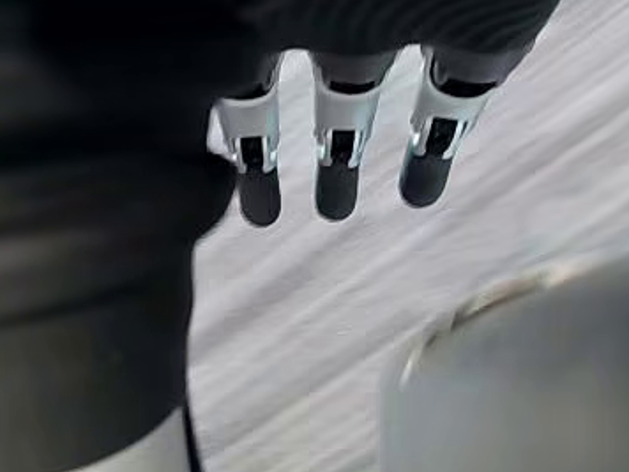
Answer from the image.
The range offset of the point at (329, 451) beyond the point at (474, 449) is 38.7 cm.
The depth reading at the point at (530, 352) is 20.5 cm.
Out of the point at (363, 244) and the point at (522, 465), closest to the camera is the point at (522, 465).
